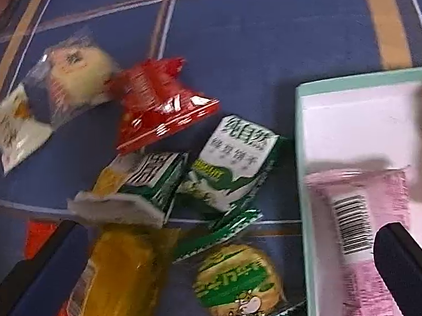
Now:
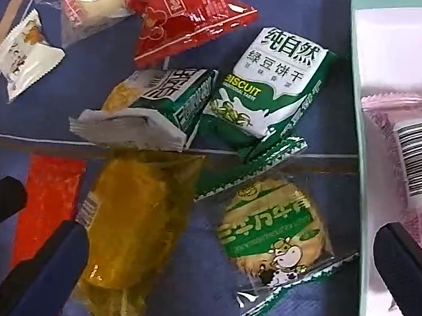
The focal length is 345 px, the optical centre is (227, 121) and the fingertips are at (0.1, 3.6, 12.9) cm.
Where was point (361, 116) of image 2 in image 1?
[305, 191]
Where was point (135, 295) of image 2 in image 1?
out of view
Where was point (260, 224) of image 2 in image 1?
[227, 280]
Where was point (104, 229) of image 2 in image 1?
[102, 289]
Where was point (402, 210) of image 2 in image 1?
[339, 266]
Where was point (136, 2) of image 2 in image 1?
[114, 90]
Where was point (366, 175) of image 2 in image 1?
[310, 239]
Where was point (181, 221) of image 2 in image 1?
[164, 280]
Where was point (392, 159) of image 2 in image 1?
[330, 225]
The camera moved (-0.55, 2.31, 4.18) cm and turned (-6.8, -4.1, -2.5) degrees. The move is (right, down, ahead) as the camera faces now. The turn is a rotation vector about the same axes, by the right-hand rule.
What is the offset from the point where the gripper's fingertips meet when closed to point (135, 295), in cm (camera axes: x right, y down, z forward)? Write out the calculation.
Match in image 1: out of view, so can't triangulate
Depth by eye ≈ 15.8 cm
Right of the camera ≈ -4.8 cm
Down from the camera ≈ 9.0 cm
From the fingertips = (right, down, depth) - fingertips = (-4.8, 9.0, 15.8) - (0.1, 3.6, 12.9) = (-4.9, 5.4, 2.9) cm
Would closing now pinch that exact spot? no
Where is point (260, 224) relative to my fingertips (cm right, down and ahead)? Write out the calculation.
Match in image 1: (227, 280)
Lens distortion: too large to triangulate
Depth by eye ≈ 15.9 cm
Right of the camera ≈ 1.6 cm
Down from the camera ≈ 4.9 cm
From the fingertips = (right, down, depth) - fingertips = (1.6, 4.9, 15.9) - (0.1, 3.6, 12.9) = (1.5, 1.3, 3.0) cm
Would closing now pinch that exact spot? no
